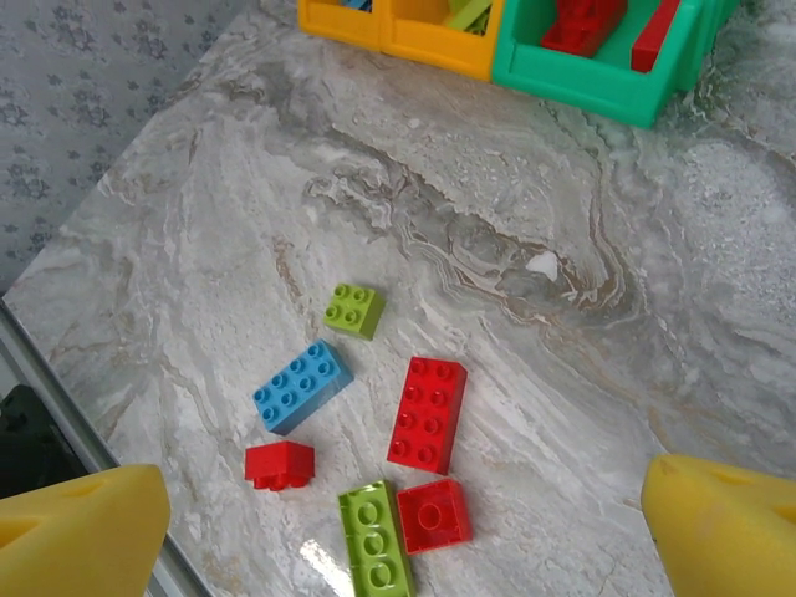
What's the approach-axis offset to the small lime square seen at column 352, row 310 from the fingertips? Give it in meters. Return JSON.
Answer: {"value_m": 0.229}
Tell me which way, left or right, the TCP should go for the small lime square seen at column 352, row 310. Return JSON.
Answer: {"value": "left"}
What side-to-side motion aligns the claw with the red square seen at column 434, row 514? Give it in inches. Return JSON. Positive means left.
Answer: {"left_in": -0.7}
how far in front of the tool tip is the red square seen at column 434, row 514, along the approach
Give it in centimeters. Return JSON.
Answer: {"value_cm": 11.6}
